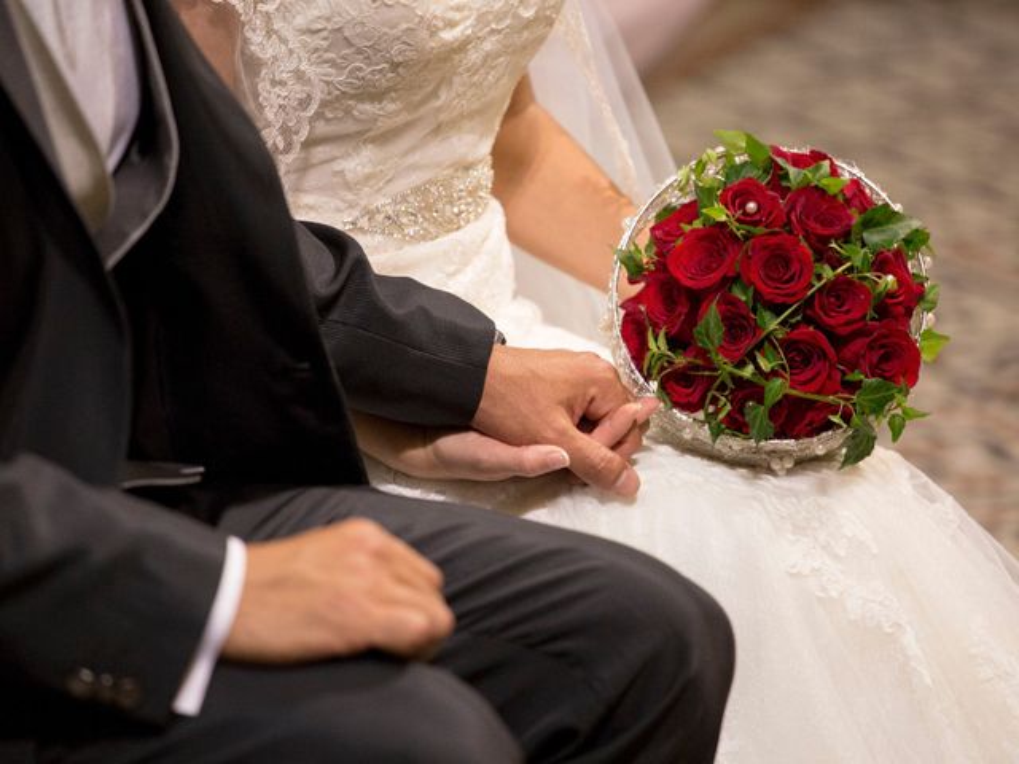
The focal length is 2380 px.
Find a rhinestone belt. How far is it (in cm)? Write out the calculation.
Location: (421, 206)
Edges: (303, 210), (491, 193)
Apparent size = √((491 - 303)² + (210 - 193)²) = 189 px
Actual size ≈ 15.6 cm
Depth = focal length · actual size / apparent size = 2380 · 15.6 / 189 = 196.4 cm
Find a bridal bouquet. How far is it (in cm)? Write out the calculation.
Location: (777, 306)
Edges: (679, 172), (873, 446)
Apparent size = √((873 - 679)² + (446 - 172)²) = 336 px
Actual size ≈ 25.0 cm
Depth = focal length · actual size / apparent size = 2380 · 25.0 / 336 = 177.1 cm
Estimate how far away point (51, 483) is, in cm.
141.1
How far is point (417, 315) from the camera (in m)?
1.74
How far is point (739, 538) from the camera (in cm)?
175.0
